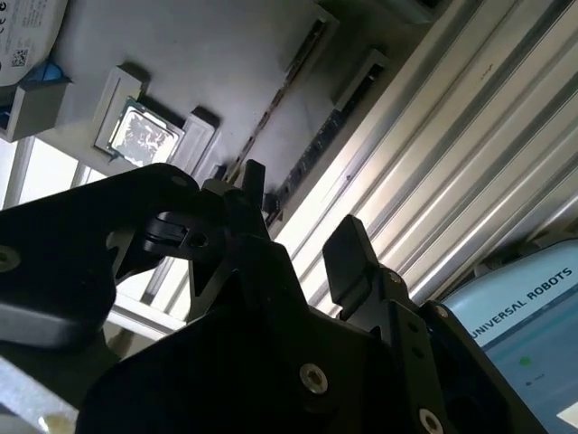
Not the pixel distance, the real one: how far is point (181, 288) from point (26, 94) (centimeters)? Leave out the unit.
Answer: 17.2
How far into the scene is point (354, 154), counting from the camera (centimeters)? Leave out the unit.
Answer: 23.4
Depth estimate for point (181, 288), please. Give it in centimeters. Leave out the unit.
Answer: 29.3
